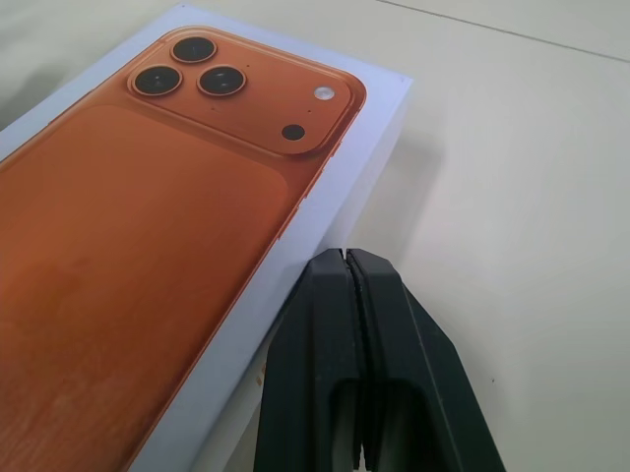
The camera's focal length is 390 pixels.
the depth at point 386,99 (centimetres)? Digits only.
11.6
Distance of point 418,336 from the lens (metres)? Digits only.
0.063
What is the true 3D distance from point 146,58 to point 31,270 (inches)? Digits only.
3.0
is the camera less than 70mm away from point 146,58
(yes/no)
no
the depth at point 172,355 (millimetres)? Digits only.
74
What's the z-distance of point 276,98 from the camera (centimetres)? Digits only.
11.4
